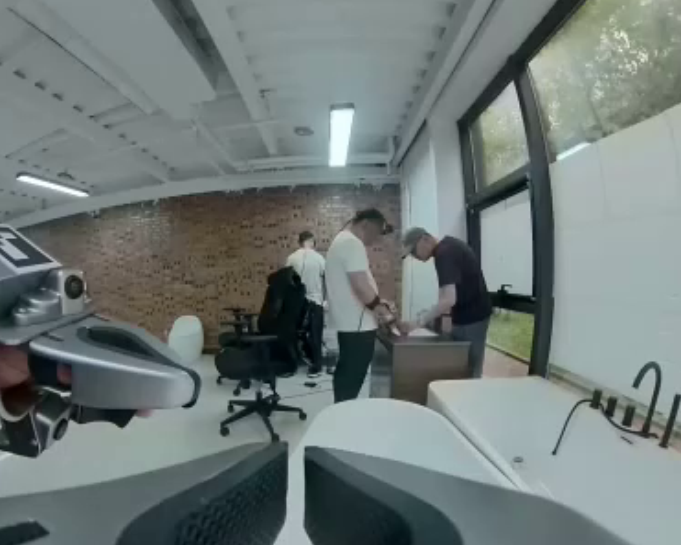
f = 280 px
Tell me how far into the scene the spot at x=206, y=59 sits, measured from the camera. 1.67 m.
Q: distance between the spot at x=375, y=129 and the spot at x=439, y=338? 2.63 m.
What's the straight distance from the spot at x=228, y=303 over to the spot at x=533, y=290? 3.80 m.
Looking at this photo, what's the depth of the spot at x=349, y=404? 1.24 m.
